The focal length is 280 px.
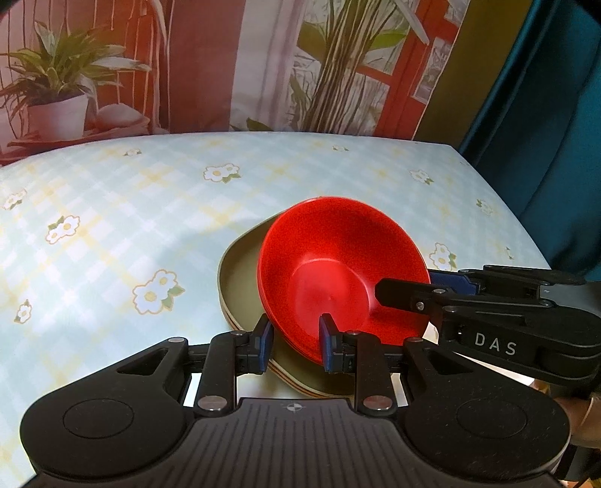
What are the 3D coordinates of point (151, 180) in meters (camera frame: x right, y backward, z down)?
(-0.172, -0.299, -0.086)

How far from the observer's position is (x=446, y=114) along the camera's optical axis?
551 millimetres

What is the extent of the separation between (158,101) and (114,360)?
0.421 m

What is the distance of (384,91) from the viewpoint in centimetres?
45.4

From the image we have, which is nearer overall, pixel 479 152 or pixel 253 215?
pixel 253 215

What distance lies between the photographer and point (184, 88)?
39.0 centimetres

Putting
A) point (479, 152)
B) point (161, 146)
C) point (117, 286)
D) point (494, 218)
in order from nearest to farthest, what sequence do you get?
point (117, 286), point (161, 146), point (494, 218), point (479, 152)

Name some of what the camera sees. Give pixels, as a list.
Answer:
- teal curtain (544, 131)

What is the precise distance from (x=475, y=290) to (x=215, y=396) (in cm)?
17.4

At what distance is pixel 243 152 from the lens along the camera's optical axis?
365 mm

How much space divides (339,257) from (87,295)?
222 millimetres

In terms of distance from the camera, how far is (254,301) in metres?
0.186

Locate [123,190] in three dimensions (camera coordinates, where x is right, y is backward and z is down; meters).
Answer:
(-0.202, -0.281, -0.072)

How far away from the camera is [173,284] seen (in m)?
0.227

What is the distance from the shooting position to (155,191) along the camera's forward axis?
28.9cm

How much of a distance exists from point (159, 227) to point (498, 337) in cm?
28.8

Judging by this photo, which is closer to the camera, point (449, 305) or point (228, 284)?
point (449, 305)

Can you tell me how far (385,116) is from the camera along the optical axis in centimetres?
50.2
